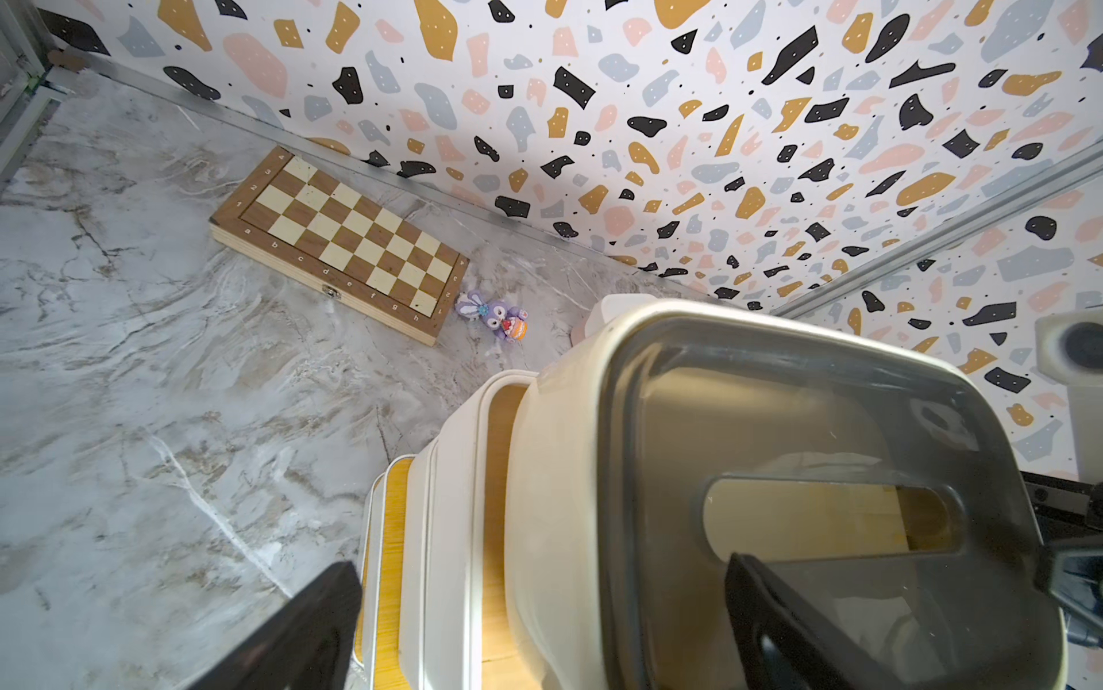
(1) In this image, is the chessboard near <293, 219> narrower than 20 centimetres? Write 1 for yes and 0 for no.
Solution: 1
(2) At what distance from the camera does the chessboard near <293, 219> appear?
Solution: Around 41.3 centimetres.
